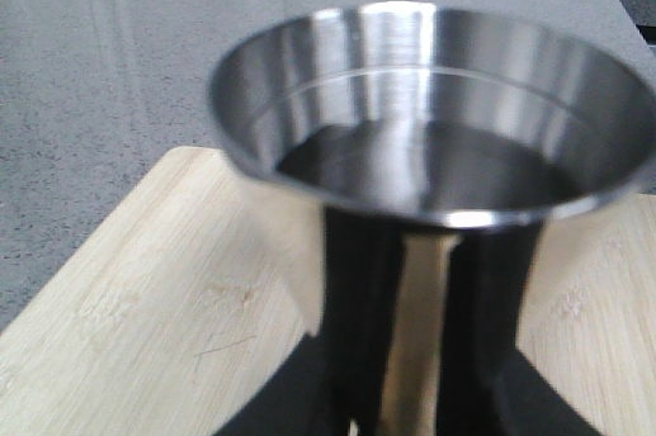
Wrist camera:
> Under 8 cm from my fingertips to the jigger?
A. No
B. Yes
B
